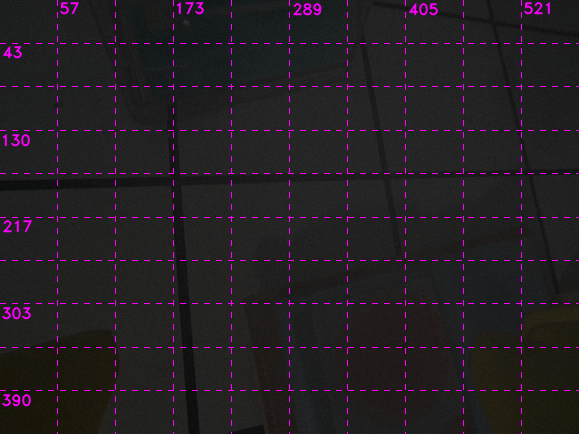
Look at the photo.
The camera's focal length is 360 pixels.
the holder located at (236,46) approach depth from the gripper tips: 8.6 centimeters
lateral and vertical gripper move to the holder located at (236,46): left: 2.2 centimeters, up: 7.1 centimeters
